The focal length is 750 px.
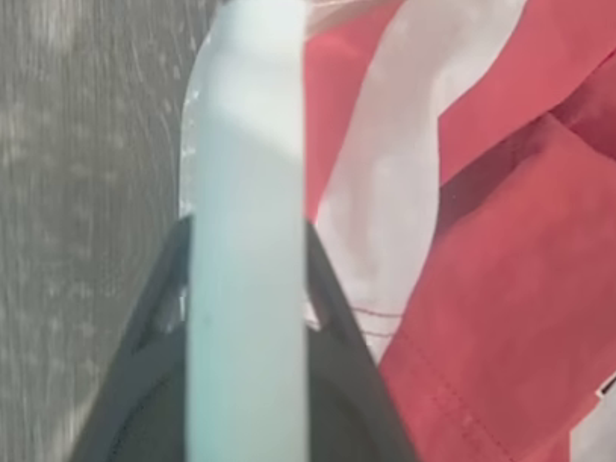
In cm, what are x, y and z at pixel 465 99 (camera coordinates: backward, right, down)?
(-18.6, 3.9, -3.3)

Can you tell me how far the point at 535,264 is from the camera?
18.7 centimetres

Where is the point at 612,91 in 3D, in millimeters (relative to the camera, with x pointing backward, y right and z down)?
(-199, 80, -37)

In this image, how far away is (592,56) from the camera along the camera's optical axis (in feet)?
0.638

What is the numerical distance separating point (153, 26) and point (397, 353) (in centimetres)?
12.7

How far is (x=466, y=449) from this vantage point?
188 mm

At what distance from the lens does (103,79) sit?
0.757 feet

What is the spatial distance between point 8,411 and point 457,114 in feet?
0.530

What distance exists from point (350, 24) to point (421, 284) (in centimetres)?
6.9

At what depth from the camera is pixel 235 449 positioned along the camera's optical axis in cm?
6.9

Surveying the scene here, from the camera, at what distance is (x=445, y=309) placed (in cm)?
19.0

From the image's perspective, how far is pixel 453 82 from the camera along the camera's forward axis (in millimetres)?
184

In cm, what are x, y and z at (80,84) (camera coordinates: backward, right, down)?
(-22.8, -7.2, -4.6)

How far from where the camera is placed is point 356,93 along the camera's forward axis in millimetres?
186

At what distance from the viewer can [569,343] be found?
182mm
